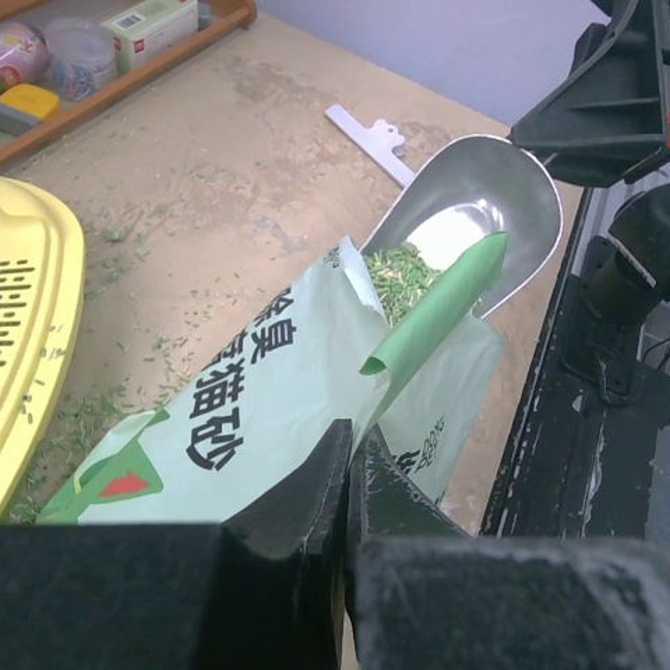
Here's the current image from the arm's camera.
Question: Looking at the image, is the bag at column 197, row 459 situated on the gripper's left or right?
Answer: left

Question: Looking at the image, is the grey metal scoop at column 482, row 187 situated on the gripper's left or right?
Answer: right

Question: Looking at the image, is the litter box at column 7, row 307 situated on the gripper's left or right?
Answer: left

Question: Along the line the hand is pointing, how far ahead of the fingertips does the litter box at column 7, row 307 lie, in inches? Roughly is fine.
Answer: 6in.

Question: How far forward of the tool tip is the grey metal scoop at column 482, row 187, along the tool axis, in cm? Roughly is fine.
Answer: 18cm from the fingertips.

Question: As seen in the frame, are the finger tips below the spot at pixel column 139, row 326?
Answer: Yes.

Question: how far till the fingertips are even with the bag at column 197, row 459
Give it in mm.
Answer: I'd say 30mm.

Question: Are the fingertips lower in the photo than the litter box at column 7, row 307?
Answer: Yes.

